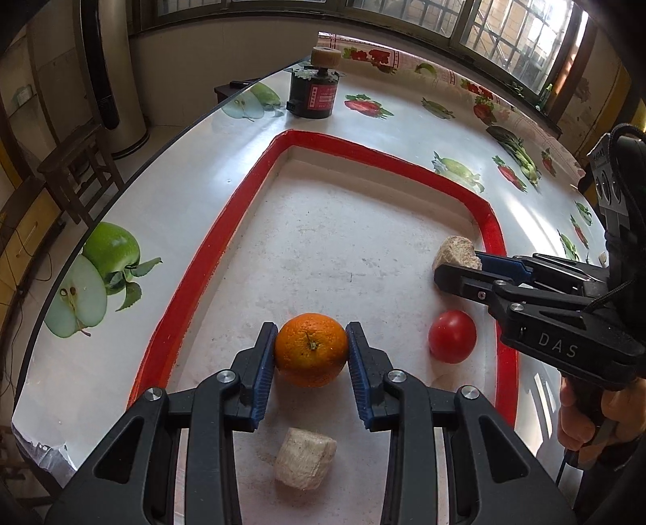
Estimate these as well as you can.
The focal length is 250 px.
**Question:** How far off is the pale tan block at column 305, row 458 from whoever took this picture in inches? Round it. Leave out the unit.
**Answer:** 3

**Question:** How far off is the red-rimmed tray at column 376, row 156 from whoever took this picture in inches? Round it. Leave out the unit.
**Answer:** 8

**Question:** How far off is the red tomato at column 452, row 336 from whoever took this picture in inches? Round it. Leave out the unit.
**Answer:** 5

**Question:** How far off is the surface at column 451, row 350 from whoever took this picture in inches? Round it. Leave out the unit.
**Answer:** 5

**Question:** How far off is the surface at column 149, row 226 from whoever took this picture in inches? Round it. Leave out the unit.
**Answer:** 6

